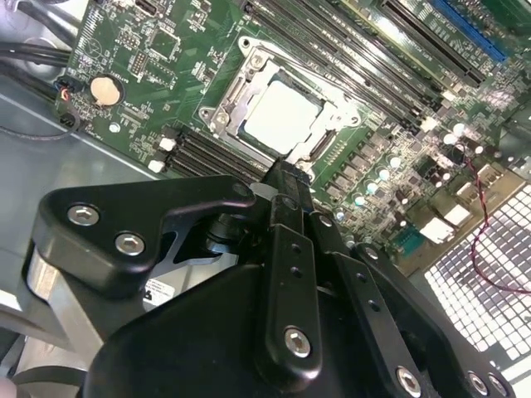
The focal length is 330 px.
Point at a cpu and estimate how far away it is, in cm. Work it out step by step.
Pixel: (283, 116)
Edges: (263, 143), (298, 92)
Span in pixels = sqrt((298 - 263)^2 + (143 - 92)^2) = 62 px
Physical span: about 4.4 cm
Depth = focal length * physical span / span in pixels = 330 * 4.4 / 62 = 23.4 cm
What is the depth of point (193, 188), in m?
0.103
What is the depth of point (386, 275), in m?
0.111
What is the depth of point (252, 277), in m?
0.087
